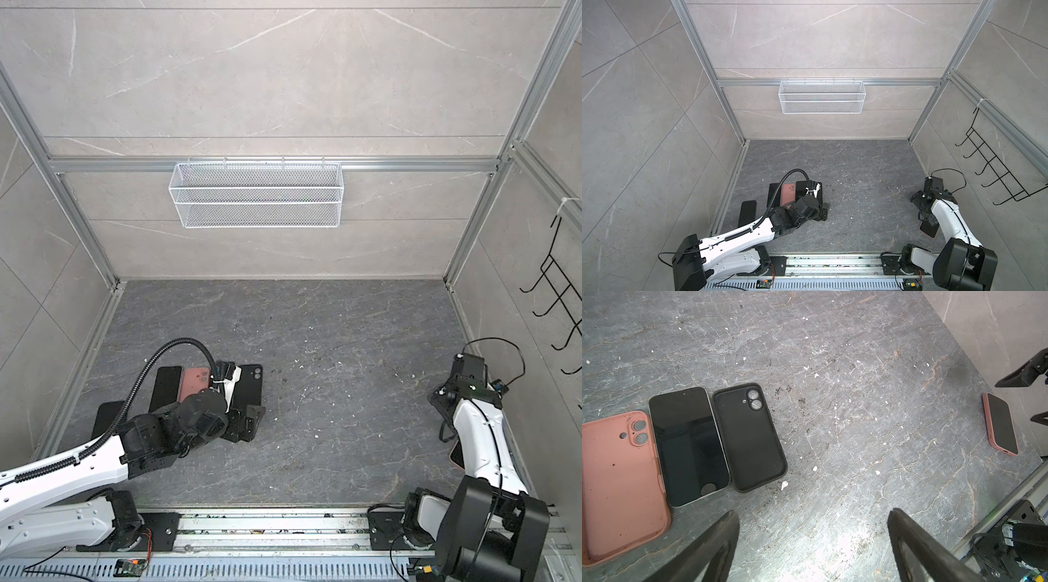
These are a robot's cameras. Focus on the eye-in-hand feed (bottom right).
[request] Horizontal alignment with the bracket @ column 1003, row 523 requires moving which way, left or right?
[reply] It's right for the bracket @ column 1003, row 523.
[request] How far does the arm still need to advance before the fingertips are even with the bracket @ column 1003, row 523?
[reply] 13.1 centimeters in the pointing direction.
